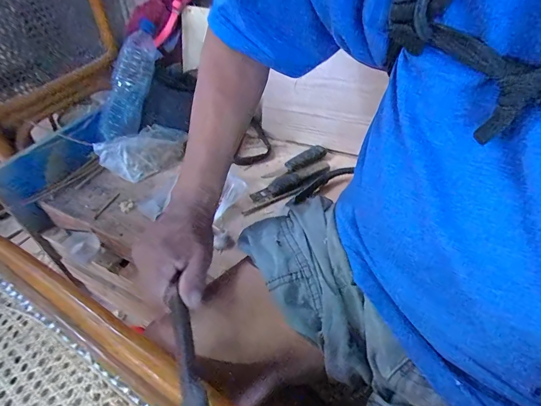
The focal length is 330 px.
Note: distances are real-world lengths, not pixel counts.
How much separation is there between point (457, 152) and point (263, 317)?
0.226 m

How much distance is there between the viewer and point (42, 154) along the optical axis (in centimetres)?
61.0

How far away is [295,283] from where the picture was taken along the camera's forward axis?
31.6cm

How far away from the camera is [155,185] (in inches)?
25.62

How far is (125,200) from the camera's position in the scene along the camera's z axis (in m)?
0.608

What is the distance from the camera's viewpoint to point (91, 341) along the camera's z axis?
1.046 ft

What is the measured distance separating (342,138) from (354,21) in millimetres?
438

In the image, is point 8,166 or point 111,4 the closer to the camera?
point 8,166

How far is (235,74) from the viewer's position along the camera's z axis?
36.6 cm

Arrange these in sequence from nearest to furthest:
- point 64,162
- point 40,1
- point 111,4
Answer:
point 64,162 < point 40,1 < point 111,4

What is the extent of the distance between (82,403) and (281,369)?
0.581ft

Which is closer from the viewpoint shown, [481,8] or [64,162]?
[481,8]

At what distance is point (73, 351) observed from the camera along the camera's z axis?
314 millimetres

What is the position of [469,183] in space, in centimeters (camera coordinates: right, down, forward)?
(12.1, -1.2, 20.1)

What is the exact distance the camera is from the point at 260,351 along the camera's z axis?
31.6 centimetres

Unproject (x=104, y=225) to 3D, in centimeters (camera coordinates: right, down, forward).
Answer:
(-28.6, 3.9, 56.9)

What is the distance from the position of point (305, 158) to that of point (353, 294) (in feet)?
1.274

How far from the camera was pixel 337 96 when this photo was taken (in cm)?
65.8

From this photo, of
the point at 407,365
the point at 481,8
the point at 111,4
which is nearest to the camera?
the point at 481,8

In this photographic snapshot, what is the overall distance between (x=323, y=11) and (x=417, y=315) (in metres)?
0.254

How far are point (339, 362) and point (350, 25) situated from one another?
0.285 m

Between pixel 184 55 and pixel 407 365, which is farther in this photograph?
pixel 184 55

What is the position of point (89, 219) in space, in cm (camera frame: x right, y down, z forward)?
(-31.9, 2.9, 58.2)
